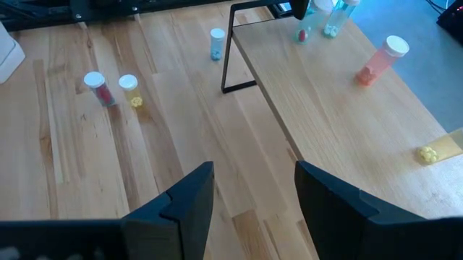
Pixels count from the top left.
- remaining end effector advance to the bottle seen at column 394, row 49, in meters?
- 0.174 m
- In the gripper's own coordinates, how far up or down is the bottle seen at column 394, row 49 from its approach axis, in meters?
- 0.049 m up
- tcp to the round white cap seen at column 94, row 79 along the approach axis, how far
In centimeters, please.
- 26.3 cm
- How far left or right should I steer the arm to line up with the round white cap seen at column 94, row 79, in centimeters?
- 22.7 cm to the left
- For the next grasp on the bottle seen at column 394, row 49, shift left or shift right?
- right
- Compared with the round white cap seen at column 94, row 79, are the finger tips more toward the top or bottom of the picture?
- bottom
